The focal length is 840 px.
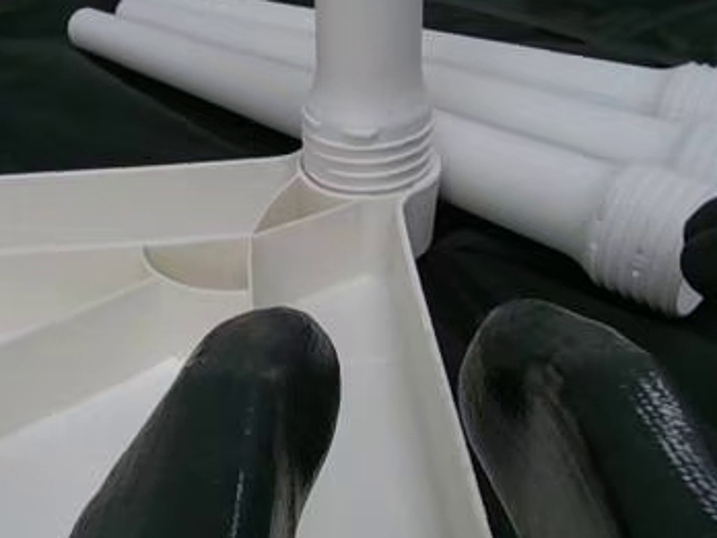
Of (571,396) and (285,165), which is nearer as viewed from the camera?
(571,396)

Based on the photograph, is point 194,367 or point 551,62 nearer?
point 194,367

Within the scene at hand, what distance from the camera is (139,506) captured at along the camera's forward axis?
0.063m

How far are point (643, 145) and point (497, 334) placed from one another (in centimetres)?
24.0

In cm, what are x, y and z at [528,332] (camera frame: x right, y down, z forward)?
(1.7, 0.6, 8.6)

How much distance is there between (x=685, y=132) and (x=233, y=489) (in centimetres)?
28.3

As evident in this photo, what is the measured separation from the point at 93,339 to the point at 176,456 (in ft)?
0.681

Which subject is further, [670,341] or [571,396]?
[670,341]

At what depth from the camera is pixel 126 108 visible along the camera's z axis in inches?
17.85

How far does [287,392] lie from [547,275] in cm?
25.0

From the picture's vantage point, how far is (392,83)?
0.278m

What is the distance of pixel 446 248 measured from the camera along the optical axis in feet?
1.092

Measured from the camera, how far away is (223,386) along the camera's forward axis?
7.4 centimetres

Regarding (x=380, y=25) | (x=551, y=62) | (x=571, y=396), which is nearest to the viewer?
(x=571, y=396)

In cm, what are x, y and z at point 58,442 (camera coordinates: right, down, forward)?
(-9.1, 5.3, 25.3)

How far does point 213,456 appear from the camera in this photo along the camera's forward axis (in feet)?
0.213

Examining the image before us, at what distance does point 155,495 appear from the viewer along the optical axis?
6.3 centimetres

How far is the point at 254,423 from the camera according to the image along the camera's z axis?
0.069m

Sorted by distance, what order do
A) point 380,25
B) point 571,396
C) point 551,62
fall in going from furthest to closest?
point 551,62, point 380,25, point 571,396

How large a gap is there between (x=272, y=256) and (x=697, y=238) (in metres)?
0.137

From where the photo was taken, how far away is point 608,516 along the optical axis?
64 mm

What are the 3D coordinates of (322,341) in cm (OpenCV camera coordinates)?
(-0.4, 0.8, 9.4)
